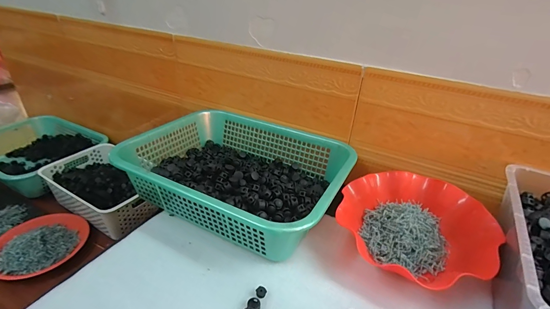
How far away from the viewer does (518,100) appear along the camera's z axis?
447mm

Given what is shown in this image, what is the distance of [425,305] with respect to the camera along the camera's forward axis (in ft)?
1.32

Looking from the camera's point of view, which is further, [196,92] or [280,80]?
[196,92]

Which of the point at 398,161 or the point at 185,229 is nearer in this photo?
the point at 185,229

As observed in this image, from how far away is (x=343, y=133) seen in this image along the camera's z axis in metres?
0.60

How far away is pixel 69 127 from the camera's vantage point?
3.653 feet

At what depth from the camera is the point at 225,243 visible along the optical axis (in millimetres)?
472

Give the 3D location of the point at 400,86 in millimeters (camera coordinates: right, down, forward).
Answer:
(218, -119, 512)

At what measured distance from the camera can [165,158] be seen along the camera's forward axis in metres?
0.63

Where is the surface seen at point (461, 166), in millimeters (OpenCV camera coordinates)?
(332, 22, 523)

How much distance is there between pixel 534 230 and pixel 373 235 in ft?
0.66

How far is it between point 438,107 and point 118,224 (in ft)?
2.47

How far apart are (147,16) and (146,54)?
15.7 cm

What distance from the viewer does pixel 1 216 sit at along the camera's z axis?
78.1 centimetres

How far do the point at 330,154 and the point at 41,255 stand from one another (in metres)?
0.69

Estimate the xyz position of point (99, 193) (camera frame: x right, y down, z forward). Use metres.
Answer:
(-0.467, 0.104, 0.784)

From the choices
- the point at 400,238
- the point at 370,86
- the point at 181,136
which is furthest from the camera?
the point at 181,136

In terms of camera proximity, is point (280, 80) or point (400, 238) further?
point (280, 80)

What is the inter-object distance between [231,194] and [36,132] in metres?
1.05

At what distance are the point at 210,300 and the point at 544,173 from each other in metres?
0.54

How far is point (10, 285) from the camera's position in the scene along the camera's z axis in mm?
629

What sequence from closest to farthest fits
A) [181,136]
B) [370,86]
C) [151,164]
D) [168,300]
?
1. [168,300]
2. [370,86]
3. [151,164]
4. [181,136]

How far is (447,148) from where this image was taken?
52.5cm
